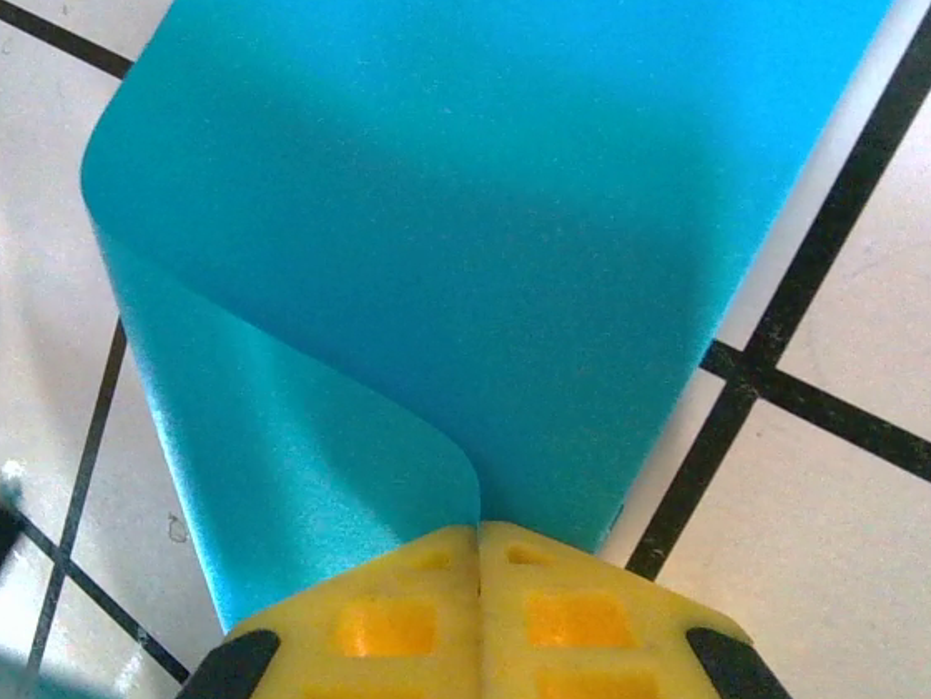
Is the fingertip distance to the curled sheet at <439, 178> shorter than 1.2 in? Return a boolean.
false
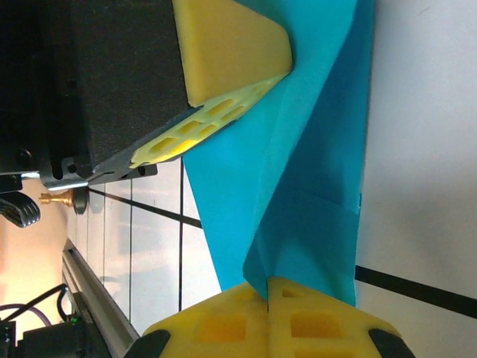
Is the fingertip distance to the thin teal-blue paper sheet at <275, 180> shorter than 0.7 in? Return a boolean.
false
